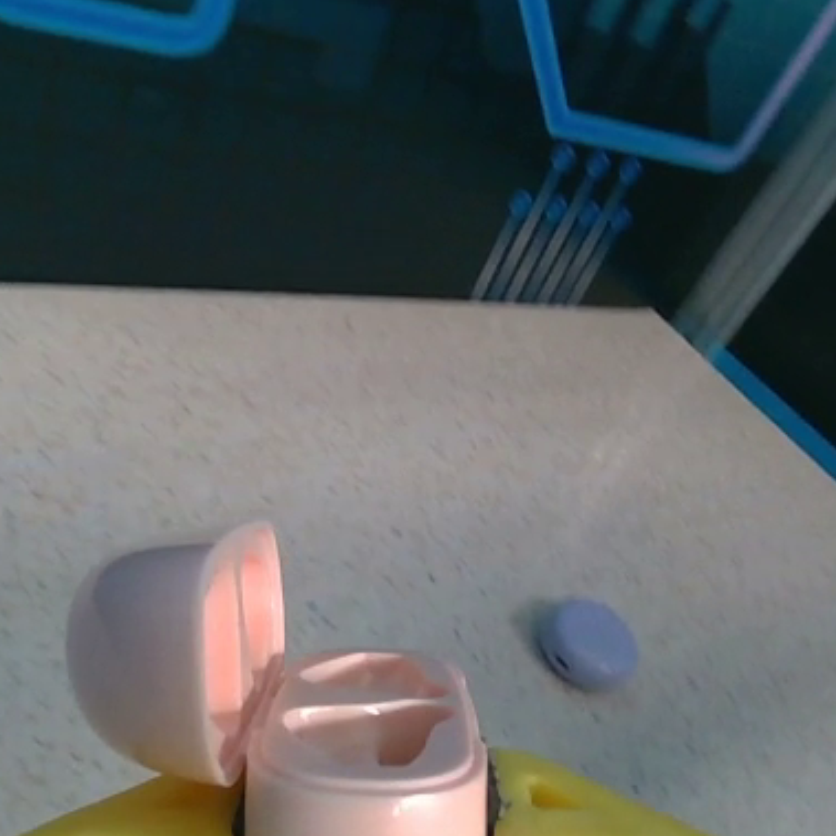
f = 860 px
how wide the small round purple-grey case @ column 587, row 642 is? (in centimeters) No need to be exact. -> It's about 4 centimeters across.
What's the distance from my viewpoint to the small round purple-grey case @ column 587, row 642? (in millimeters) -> 413 millimeters from the camera.
